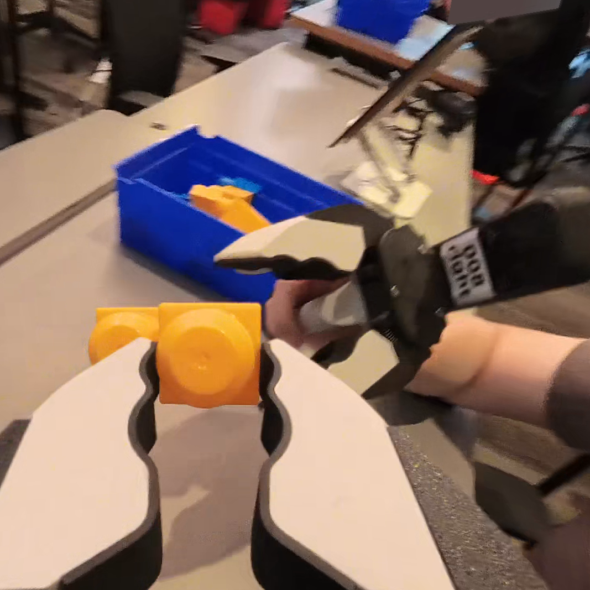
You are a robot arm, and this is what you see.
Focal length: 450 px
The z-distance from the camera to point 311,516 is 7.0 cm.
Along the camera's viewing axis, point 491,118 is 221.5 cm out.
Measured from the camera, the orange plastic two-stud block located at 208,355 is 11.3 cm away.
In this image, the depth of point 123,310 is roughly 14.2 cm.
When point 264,109 and point 545,408 are compared by distance to the camera, the closer is point 545,408.
